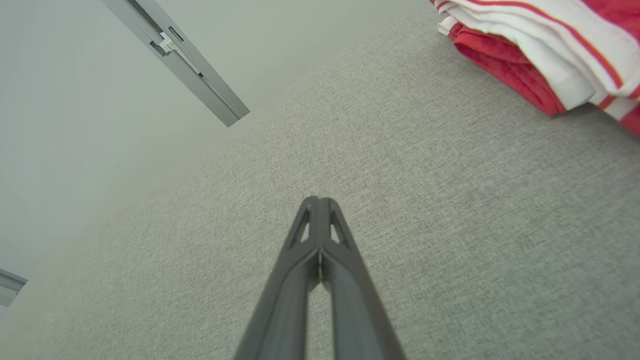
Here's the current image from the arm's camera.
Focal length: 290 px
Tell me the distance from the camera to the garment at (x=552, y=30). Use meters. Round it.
0.15
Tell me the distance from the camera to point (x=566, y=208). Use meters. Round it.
0.13
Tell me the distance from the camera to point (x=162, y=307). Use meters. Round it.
0.23
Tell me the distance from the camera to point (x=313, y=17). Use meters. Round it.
0.63
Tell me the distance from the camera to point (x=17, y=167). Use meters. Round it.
0.70
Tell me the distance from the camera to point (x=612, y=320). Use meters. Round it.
0.11
